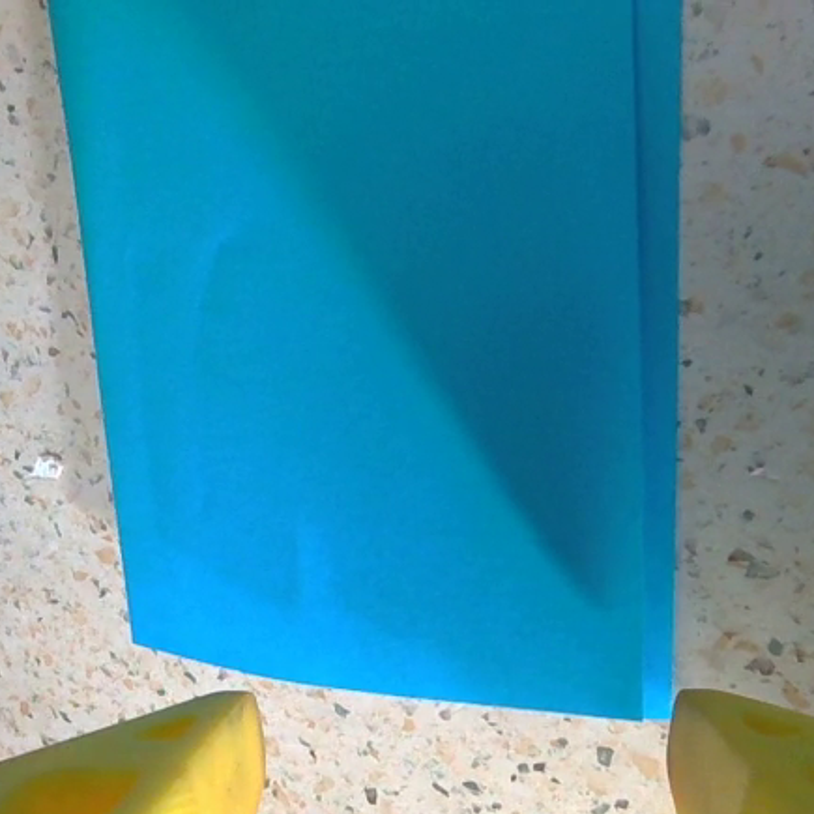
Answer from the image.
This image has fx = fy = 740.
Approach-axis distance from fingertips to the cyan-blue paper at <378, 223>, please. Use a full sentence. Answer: In the pointing direction, the distance still to close between the jaws and the cyan-blue paper at <378, 223> is 41 mm.
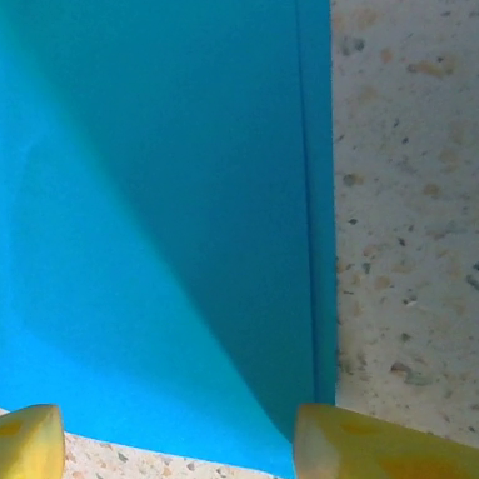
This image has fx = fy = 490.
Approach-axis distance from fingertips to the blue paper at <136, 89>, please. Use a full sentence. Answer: In the pointing direction, the distance still to close between the jaws and the blue paper at <136, 89> is 35 mm.
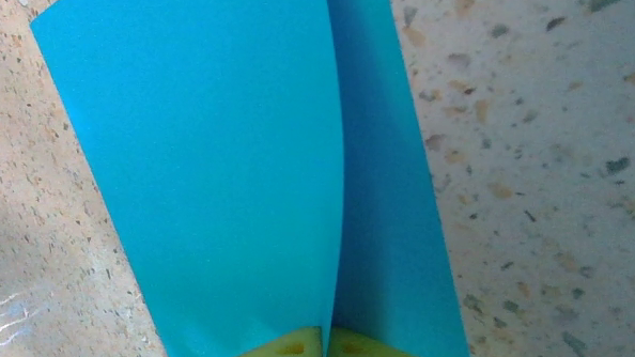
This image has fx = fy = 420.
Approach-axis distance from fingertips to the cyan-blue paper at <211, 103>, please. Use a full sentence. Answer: In the pointing direction, the distance still to close between the jaws and the cyan-blue paper at <211, 103> is 21 mm.
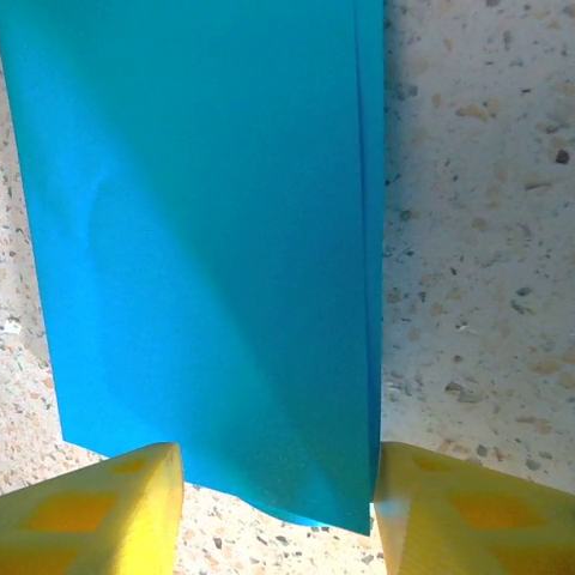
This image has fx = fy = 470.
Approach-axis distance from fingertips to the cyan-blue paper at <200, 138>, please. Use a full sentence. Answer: In the pointing direction, the distance still to close between the jaws and the cyan-blue paper at <200, 138> is 36 mm.
